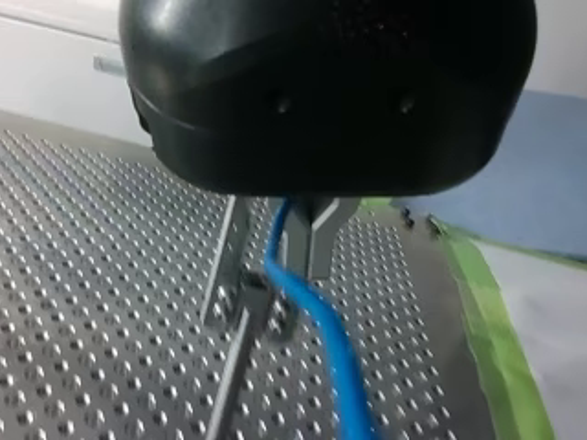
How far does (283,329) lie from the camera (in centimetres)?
19.1

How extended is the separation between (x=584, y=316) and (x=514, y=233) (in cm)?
18.1

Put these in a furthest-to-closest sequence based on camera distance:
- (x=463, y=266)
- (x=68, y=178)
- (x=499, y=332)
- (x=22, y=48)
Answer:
(x=22, y=48), (x=463, y=266), (x=68, y=178), (x=499, y=332)

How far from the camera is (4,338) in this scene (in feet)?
0.987

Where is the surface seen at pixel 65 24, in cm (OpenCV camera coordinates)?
(-42.9, -36.7, 104.3)

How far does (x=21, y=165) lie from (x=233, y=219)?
41.8cm

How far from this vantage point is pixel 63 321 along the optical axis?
12.85 inches

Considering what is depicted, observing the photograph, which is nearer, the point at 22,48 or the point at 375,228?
the point at 375,228

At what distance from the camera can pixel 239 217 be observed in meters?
0.171

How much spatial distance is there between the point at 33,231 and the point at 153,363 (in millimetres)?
167

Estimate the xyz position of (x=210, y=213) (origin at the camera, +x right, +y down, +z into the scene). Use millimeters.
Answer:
(-78, -6, 517)

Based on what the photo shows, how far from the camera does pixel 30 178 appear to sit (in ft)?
1.615

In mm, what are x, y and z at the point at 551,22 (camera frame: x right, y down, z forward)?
(520, -398, 1170)

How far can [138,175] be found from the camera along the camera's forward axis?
56.2 centimetres

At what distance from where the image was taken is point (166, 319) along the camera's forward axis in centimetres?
35.3

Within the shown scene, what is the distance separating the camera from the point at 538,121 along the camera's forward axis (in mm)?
967

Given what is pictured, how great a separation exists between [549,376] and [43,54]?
1021mm

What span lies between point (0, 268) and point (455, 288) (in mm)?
367

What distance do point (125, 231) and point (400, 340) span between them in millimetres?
230

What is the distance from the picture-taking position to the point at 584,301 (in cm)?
56.1

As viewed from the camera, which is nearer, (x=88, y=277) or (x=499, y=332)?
(x=88, y=277)

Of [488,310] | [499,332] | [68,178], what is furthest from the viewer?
[68,178]

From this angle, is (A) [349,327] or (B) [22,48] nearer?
(A) [349,327]
